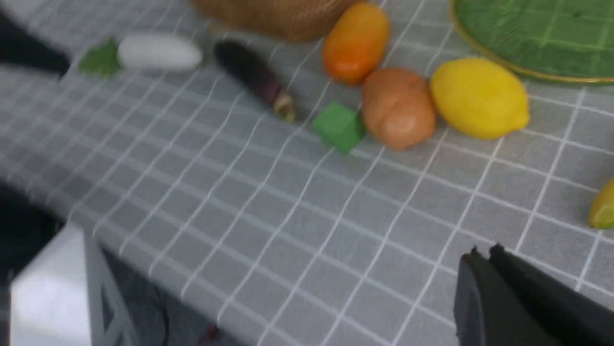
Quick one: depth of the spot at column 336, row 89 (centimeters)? 48.9
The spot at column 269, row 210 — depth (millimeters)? 435
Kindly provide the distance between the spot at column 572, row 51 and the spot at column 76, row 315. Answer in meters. 0.588
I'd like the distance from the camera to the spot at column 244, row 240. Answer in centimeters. 42.5
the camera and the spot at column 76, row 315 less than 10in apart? No
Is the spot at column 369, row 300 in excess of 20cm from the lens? Yes
